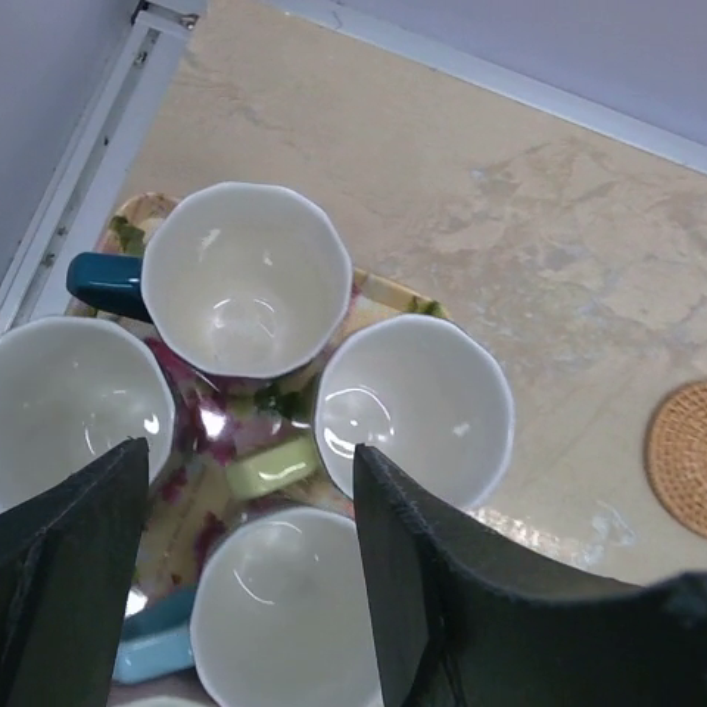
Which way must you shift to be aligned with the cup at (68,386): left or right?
Horizontally, the cup at (68,386) is offset from the gripper to the left.
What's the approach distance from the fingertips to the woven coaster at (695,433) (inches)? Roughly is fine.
Along the gripper's pointing direction, the woven coaster at (695,433) lies ahead of the fingertips by 5 in.
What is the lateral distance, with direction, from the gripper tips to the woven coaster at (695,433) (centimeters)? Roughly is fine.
The lateral shift required before the jaws line up with the woven coaster at (695,433) is 26 cm right.
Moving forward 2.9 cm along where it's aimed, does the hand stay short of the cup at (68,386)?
Yes
